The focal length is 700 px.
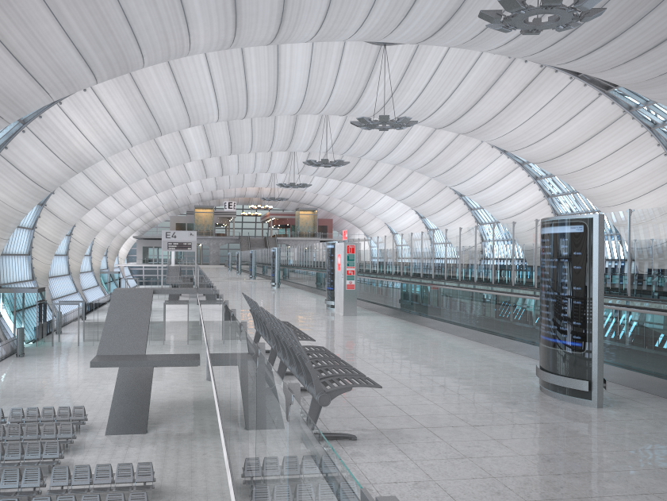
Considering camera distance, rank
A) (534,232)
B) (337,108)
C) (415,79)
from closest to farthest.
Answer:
(534,232) < (415,79) < (337,108)

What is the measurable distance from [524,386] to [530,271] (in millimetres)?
6117

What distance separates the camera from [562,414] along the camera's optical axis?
257 inches

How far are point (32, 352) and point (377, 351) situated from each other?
41.2 metres

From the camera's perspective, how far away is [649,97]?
3889 cm

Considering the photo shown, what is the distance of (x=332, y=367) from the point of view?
6.22 m

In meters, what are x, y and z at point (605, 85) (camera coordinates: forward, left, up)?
(45.22, -17.34, 10.52)

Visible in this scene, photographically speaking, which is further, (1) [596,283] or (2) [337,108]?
(2) [337,108]

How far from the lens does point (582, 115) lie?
4756 cm

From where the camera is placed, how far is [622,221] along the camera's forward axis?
35.7 feet

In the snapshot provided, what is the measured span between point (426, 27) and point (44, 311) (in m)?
33.1

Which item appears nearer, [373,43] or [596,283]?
[596,283]

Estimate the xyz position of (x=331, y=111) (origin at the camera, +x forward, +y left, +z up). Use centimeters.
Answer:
(5068, 12, 999)

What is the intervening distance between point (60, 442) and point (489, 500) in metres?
21.2

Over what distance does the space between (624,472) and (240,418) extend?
8.92 feet

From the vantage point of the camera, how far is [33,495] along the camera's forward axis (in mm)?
17469

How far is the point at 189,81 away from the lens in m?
42.6

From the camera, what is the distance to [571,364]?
7.07 metres

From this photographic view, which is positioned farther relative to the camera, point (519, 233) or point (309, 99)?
point (309, 99)

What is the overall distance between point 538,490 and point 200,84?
41.5 meters

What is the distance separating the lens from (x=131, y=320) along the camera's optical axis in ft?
89.9

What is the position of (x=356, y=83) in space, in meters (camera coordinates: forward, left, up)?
(45.78, -1.49, 10.82)

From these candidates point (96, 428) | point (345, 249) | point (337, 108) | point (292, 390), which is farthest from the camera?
point (337, 108)
